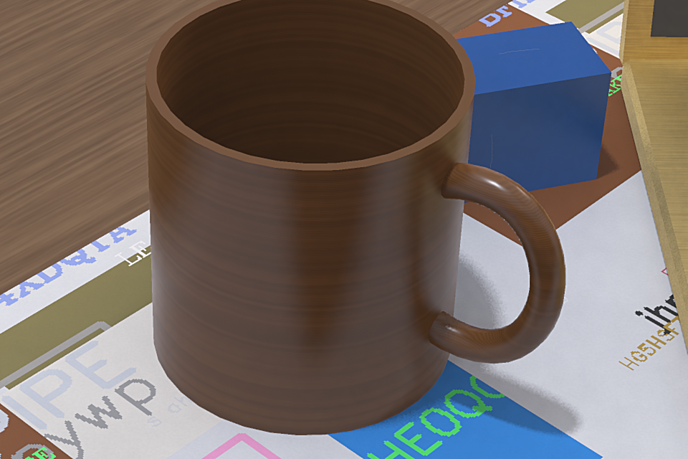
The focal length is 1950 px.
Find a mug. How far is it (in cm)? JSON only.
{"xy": [322, 246], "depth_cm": 51.5}
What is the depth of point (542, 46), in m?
0.644
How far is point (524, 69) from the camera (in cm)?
63.3
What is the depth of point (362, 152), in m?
0.599
